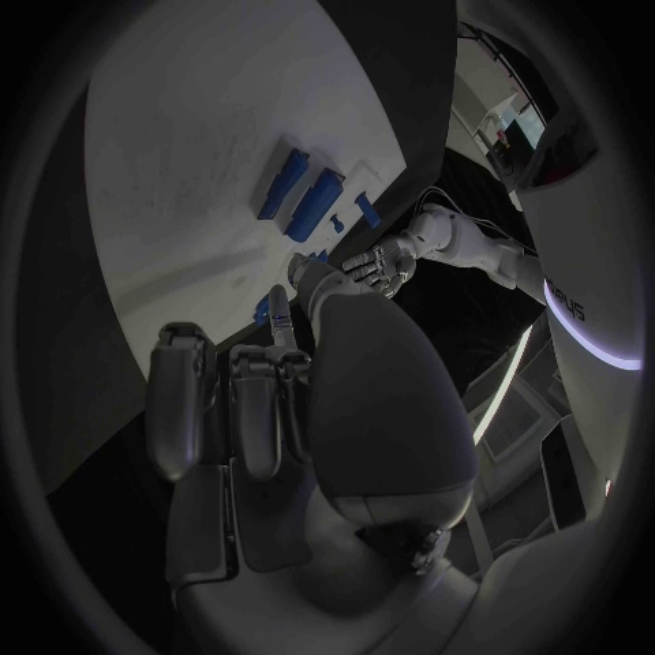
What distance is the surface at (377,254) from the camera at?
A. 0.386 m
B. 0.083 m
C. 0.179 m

A. 0.386 m

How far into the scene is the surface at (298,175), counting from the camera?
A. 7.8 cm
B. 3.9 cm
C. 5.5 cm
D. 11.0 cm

D. 11.0 cm

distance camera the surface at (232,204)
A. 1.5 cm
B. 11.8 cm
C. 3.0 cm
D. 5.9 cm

B. 11.8 cm

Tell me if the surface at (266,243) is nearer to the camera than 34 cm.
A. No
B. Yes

B. Yes

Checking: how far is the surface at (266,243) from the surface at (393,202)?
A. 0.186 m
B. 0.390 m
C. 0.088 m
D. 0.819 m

B. 0.390 m

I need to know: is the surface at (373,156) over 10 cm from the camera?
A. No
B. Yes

B. Yes

